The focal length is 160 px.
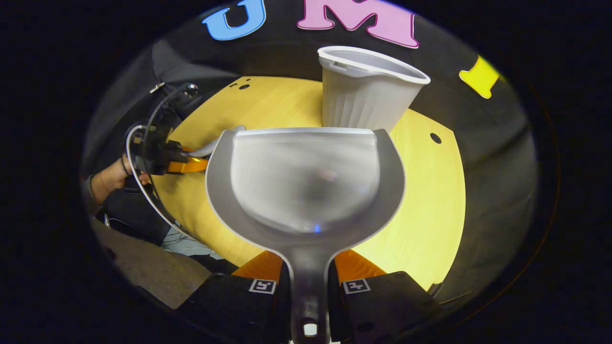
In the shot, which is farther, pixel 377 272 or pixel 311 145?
pixel 311 145

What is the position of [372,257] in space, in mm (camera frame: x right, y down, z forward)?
(131, 186, 247)

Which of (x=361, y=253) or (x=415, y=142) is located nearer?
(x=361, y=253)

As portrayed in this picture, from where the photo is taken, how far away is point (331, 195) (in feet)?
0.51

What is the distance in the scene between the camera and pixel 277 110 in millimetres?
452

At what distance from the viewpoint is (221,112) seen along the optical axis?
18.78 inches

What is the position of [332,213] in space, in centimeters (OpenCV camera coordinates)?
(2.6, 4.3, 14.9)

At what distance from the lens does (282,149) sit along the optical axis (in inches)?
6.56

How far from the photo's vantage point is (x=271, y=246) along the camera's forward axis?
0.11 metres

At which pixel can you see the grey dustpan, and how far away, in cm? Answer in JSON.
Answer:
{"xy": [306, 179], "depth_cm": 16.0}

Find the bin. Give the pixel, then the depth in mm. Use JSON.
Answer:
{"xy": [366, 91], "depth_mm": 195}

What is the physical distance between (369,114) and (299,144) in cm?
17.2

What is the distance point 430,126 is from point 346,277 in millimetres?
625

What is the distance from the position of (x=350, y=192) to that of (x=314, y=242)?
0.07m

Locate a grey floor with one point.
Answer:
(153, 272)

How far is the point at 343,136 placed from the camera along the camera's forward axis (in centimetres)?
16.6

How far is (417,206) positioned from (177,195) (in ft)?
2.12

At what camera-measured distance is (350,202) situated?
0.496ft

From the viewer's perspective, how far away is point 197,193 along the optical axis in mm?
327

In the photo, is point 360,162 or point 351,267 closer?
point 351,267
